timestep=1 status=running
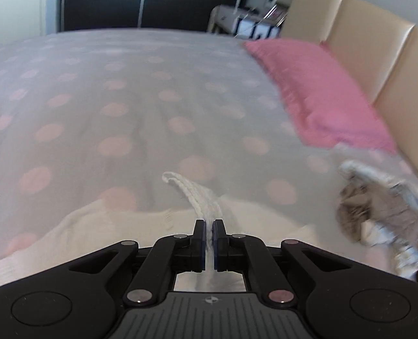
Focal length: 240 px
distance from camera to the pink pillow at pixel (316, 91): 30.2 inches
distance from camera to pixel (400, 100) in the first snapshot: 30.3 inches
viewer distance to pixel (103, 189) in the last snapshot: 16.0 inches
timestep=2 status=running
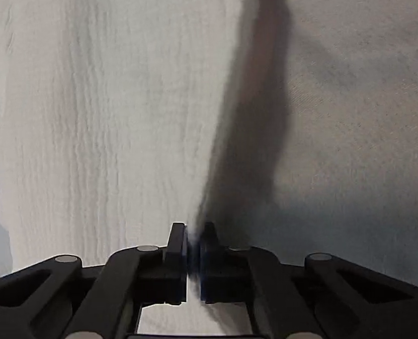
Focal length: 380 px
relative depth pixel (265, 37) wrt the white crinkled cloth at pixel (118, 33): -2.5 inches
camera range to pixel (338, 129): 4.2 inches
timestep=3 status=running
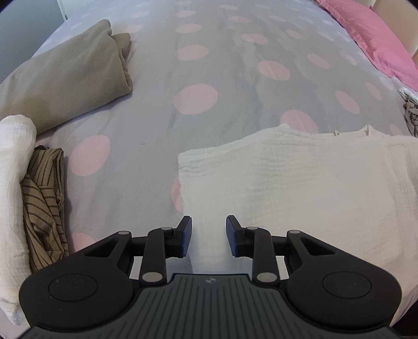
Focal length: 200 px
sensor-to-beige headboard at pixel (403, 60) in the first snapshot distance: 27.8 inches
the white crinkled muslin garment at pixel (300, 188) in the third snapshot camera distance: 9.5 inches
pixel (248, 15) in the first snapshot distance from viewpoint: 58.9 inches
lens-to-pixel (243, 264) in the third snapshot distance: 8.0 inches
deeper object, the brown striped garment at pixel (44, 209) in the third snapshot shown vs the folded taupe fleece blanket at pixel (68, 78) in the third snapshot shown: the folded taupe fleece blanket
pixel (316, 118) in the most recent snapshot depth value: 11.9 inches
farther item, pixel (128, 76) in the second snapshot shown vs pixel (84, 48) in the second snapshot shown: pixel (84, 48) in the second snapshot shown
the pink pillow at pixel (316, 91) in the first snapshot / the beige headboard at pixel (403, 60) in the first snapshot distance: 20.1 inches
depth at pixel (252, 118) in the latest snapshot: 11.4 inches
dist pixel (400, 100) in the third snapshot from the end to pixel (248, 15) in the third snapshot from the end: 48.6 inches
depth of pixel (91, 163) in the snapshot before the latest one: 8.4 inches
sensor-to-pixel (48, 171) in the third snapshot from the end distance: 15.7 inches
